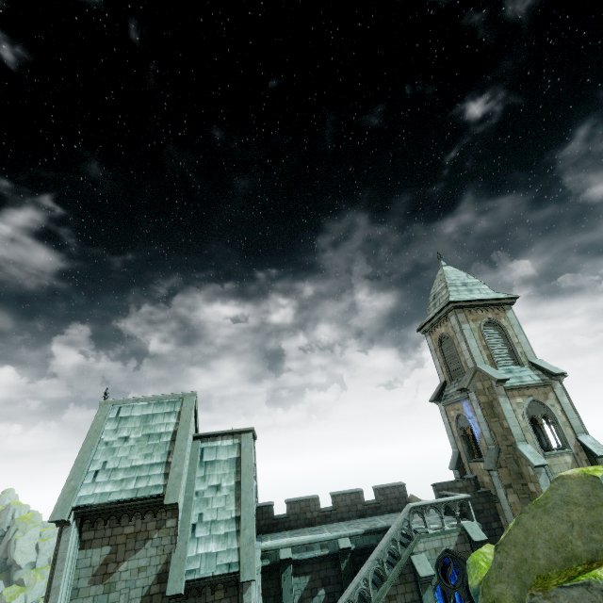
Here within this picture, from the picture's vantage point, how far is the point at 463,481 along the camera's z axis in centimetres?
1927

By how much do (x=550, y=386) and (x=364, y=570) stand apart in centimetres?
1606

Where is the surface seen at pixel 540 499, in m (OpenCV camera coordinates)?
(5.76, 4.78, 7.27)

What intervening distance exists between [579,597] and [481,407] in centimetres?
1566

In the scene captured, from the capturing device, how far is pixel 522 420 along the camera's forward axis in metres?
18.6

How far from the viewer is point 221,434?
18141 mm

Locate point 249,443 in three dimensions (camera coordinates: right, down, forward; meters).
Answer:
(-3.10, 8.41, 17.88)

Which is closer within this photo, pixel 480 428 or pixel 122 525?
pixel 122 525

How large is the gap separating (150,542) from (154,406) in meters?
6.66

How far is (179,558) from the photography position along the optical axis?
1359 centimetres

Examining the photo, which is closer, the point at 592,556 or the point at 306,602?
the point at 592,556

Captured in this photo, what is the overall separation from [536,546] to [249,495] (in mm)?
12805

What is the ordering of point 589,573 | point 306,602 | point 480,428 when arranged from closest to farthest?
1. point 589,573
2. point 306,602
3. point 480,428

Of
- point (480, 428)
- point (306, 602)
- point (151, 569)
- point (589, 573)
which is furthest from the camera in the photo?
point (480, 428)

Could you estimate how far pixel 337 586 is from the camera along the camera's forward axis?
16.2m

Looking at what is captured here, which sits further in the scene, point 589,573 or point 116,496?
point 116,496

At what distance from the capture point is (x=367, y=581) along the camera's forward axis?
14422 mm

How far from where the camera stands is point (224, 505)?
1545cm

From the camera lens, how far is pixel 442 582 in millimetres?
14703

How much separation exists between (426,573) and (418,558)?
709mm

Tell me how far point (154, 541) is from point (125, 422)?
20.6 feet

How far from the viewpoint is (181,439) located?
16484mm

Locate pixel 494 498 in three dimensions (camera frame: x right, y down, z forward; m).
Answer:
(11.97, 12.27, 18.73)
